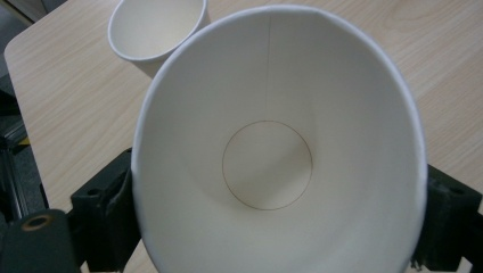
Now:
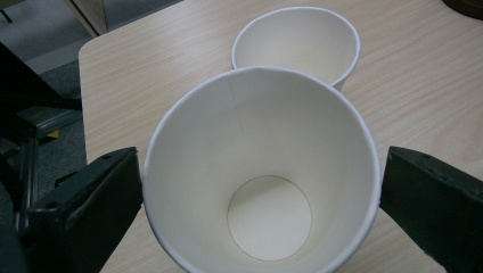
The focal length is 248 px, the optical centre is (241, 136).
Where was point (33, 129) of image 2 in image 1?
[2, 140]
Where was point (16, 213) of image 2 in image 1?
[9, 222]
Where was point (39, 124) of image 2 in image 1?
[7, 134]
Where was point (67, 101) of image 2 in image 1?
hidden
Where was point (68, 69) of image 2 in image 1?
hidden
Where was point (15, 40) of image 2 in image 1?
out of view
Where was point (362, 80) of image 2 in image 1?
hidden
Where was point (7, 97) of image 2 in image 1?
out of view
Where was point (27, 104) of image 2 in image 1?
out of view
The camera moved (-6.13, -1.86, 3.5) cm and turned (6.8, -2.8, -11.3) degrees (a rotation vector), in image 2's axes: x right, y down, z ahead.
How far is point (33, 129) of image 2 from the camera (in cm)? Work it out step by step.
In image 1: (2, 140)
Lens distortion: small
Corrected for the turn = (2, 140) rotated by (-6.8, 2.8, 11.3) degrees = (26, 125)
Parallax in x = 26 − 33 = -7 px, too small to triangulate
Depth by eye ≈ 110.5 cm
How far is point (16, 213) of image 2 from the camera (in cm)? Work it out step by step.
In image 1: (9, 222)
Lens distortion: small
Corrected for the turn = (9, 222) rotated by (-6.8, 2.8, 11.3) degrees = (8, 205)
Parallax in x = 8 − 16 = -8 px, too small to triangulate
Depth by eye ≈ 92.1 cm
